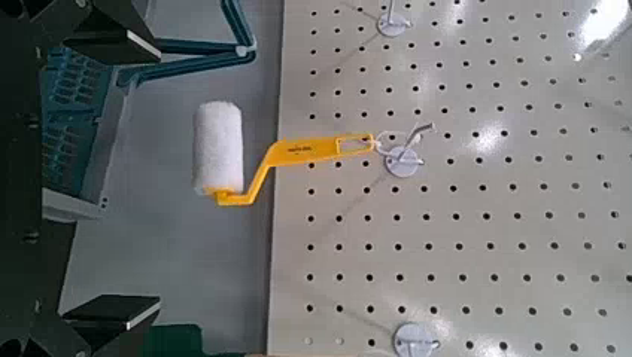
[INFO] Euclidean the roller at x=283, y=153–pixel x=394, y=137: 5.1 inches
[INFO] Euclidean pixel x=198, y=339–pixel x=198, y=34: 15.8 inches
[INFO] Euclidean pixel x=70, y=97–pixel x=337, y=258: 11.2 inches
[INFO] Euclidean pixel x=564, y=342–pixel x=546, y=79: 10.3 inches
[INFO] range delta pixel x=198, y=34 minus the roller at x=283, y=153: 6.6 inches
[INFO] pixel x=70, y=97 or pixel x=198, y=339 nearer camera: pixel x=198, y=339
[INFO] pixel x=337, y=258 camera distance: 12.6 inches
[INFO] pixel x=564, y=342 camera distance: 10.9 inches
